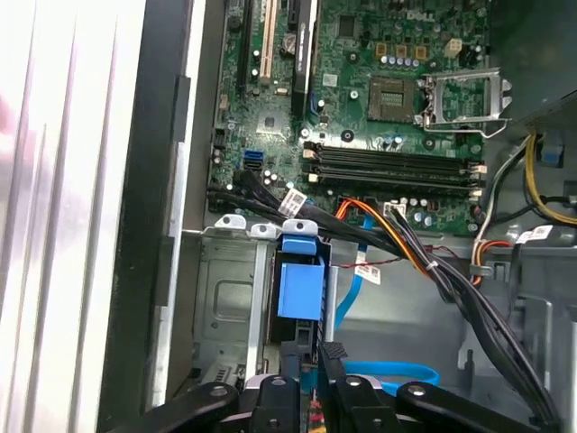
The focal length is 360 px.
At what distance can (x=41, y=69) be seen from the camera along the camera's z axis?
1.128ft

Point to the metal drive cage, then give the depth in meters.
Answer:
(226, 308), 0.326 meters

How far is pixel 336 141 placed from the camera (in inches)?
12.74

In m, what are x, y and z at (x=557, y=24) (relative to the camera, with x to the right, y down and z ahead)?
(0.194, -0.140, 0.254)

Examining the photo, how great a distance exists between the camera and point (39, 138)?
1.111 ft

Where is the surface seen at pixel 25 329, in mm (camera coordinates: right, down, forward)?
(-239, 100, 325)

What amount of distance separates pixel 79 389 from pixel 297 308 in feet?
0.89

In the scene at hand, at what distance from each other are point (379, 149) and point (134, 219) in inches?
9.19

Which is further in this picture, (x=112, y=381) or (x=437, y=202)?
(x=437, y=202)

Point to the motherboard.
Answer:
[397,91]

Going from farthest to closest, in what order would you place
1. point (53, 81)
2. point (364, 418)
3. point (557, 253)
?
point (53, 81)
point (557, 253)
point (364, 418)

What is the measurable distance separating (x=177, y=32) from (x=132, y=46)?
223 millimetres

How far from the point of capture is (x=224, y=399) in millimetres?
101

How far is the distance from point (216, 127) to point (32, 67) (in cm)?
19.8

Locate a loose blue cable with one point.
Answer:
(388, 370)

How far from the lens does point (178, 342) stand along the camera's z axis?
26.4cm

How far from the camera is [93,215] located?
334 millimetres

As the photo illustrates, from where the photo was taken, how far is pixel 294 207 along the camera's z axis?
249 millimetres

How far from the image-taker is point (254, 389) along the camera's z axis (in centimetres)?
11.5

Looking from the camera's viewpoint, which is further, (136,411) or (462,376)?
(462,376)
